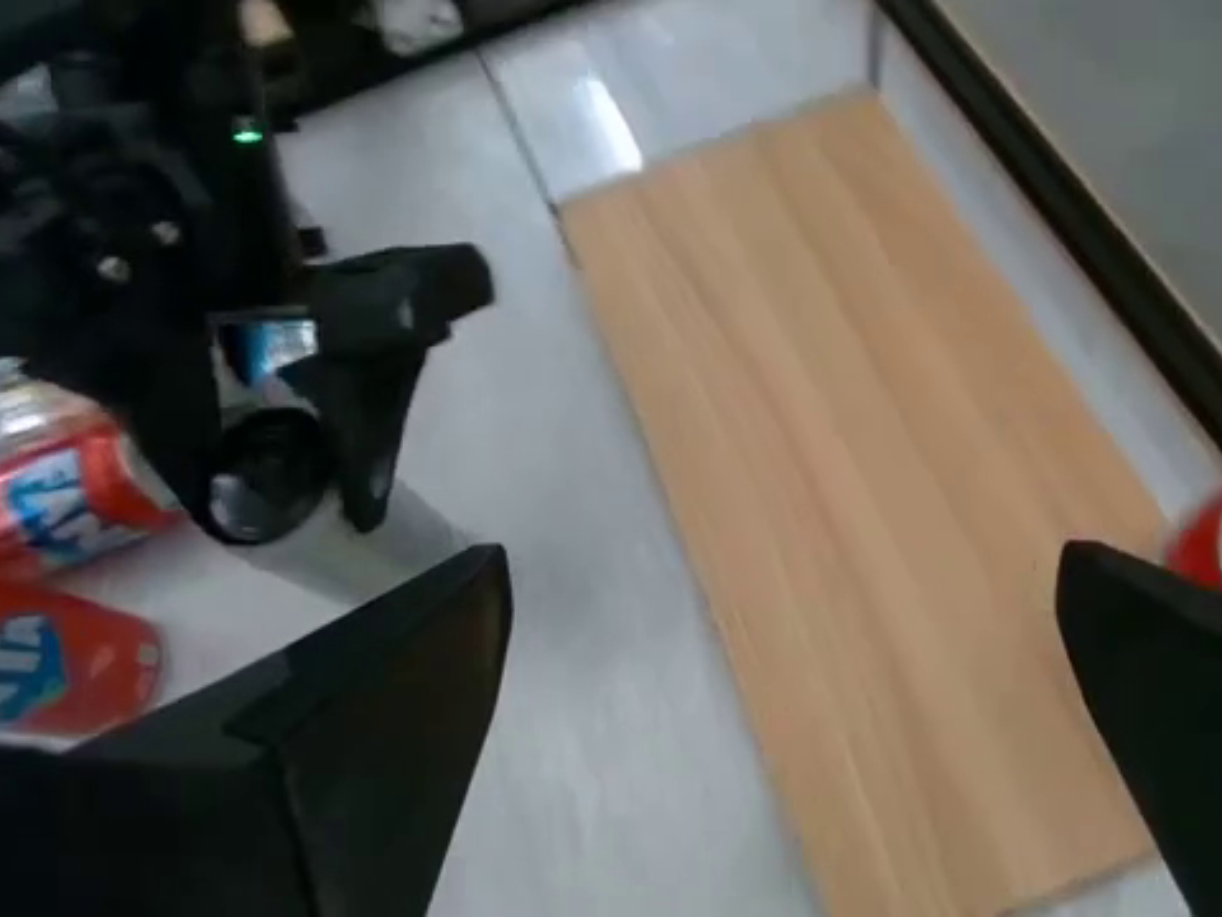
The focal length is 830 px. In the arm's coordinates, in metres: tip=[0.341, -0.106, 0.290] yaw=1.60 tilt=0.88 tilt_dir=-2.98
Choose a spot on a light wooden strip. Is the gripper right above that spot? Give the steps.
Light wooden strip: pixel (889, 459)
Where the gripper would land: (836, 810)
Error right in the image ≈ 0.035 m
Error up in the image ≈ 0.150 m
Image right, in the arm's axes = (cos(yaw), sin(yaw)) = (cos(1.60), sin(1.60)) = (-0.029, 1.000)
Image up, in the arm's axes = (-sin(yaw), cos(yaw)) = (-1.000, -0.029)
Move = error right × image right + error up × image up = 0.035 × (-0.029, 1.000) + 0.150 × (-1.000, -0.029) = (-0.151, 0.031) m
Target = tip + move = (0.341, -0.106) + (-0.151, 0.031) = (0.190, -0.075) m
Distance to move = √((-0.151)² + 0.031²) = 0.154 m
Lined up (within 0.02 m)? 0.154 ≥ 0.02, so no
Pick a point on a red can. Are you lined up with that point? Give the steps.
Red can: pixel (24, 661)
Where the gripper would land: (836, 810)
Error right in the image ≈ -0.339 m
Error up in the image ≈ 0.058 m
Image right, in the arm's axes = (cos(yaw), sin(yaw)) = (cos(1.60), sin(1.60)) = (-0.029, 1.000)
Image up, in the arm's axes = (-sin(yaw), cos(yaw)) = (-1.000, -0.029)
Move = error right × image right + error up × image up = -0.339 × (-0.029, 1.000) + 0.058 × (-1.000, -0.029) = (-0.048, -0.341) m
Target = tip + move = (0.341, -0.106) + (-0.048, -0.341) = (0.293, -0.447) m
Distance to move = √((-0.048)² + (-0.341)²) = 0.344 m
Lined up (within 0.02 m)? 0.344 ≥ 0.02, so no
